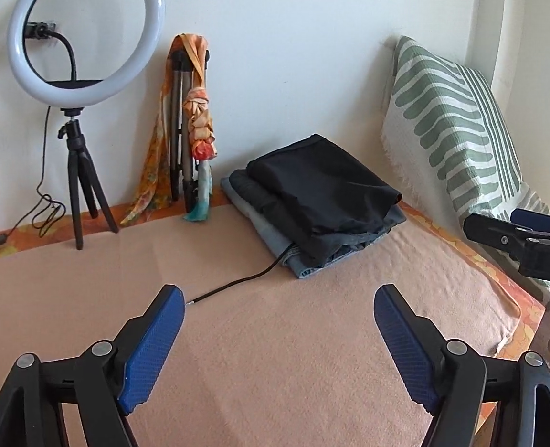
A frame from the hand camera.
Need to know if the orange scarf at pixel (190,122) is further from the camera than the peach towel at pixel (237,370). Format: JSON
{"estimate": true}
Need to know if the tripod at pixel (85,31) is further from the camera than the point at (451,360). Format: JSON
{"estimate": true}
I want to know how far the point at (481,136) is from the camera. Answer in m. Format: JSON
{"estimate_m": 0.661}
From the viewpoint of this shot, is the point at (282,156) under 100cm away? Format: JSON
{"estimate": true}
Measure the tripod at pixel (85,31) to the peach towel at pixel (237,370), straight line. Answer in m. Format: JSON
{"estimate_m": 0.541}
